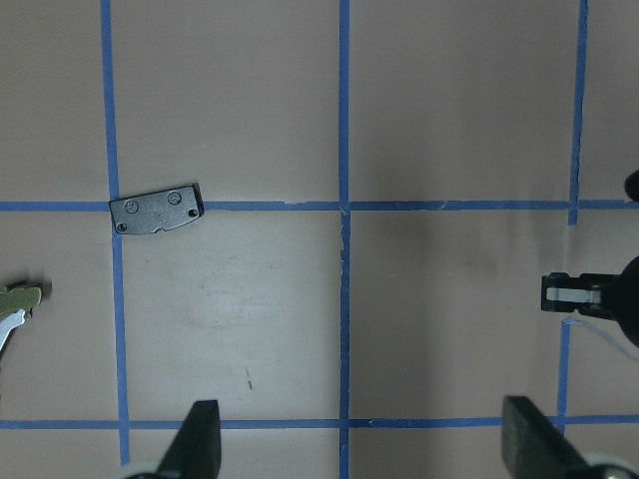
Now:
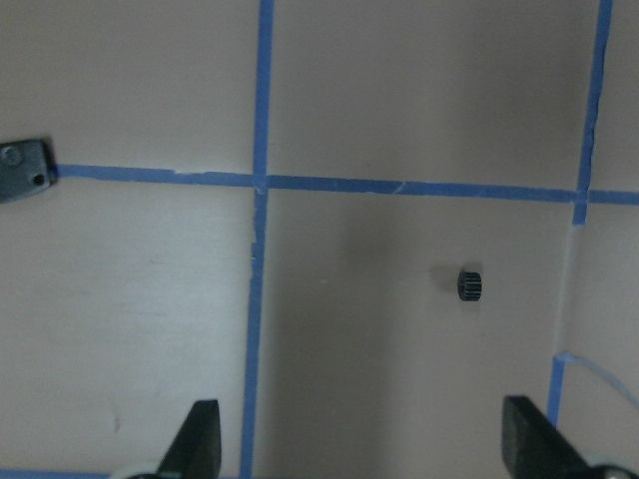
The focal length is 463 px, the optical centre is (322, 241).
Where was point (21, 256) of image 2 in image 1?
[179, 268]
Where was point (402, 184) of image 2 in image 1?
[445, 202]
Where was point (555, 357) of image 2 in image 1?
[563, 322]
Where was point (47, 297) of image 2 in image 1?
[197, 296]
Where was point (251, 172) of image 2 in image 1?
[338, 200]
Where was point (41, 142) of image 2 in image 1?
[193, 186]
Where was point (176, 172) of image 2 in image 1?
[285, 202]
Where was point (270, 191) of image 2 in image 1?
[351, 212]
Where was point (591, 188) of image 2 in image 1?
[580, 198]
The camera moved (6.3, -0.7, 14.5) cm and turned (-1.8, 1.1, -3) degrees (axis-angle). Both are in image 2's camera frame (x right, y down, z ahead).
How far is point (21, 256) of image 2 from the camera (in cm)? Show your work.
Match in image 1: (179, 268)
Lens distortion: small
Without the rotation = (179, 268) rotated by (1.8, -1.1, 3) degrees = (169, 246)
Shift in x = 169 - 21 = 148 px
Pixels from centre = 169 - 322 = -153 px
Depth = (focal length * move right - pixels from centre * move ahead) / shift = (463 * 6.3 - (-153) * 14.5) / 148 = (2916.9 - (-2218.5)) / 148 = 5135.4 / 148 = 34.7 cm
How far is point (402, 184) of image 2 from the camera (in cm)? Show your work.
Match in image 1: (445, 202)
Lens distortion: small
Without the rotation = (445, 202) rotated by (1.8, -1.1, 3) degrees = (438, 194)
Shift in x = 438 - 402 = 36 px
Pixels from centre = 438 - 322 = 116 px
Depth = (focal length * move right - pixels from centre * move ahead) / shift = (463 * 6.3 - 116 * 14.5) / 36 = (2916.9 - 1682) / 36 = 1234.9 / 36 = 34.3 cm
